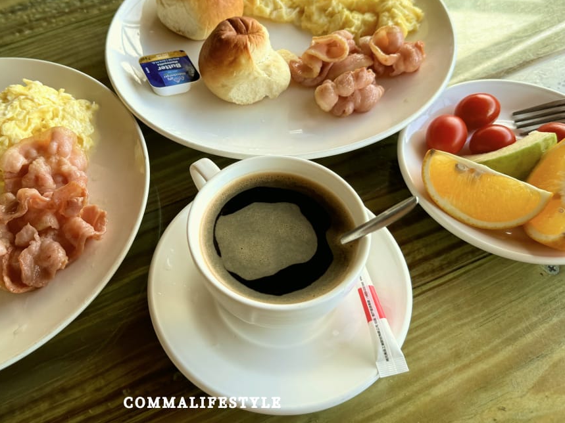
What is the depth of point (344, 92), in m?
0.452
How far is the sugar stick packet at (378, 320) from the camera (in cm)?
31.0
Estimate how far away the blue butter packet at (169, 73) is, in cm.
48.1
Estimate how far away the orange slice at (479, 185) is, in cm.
36.4
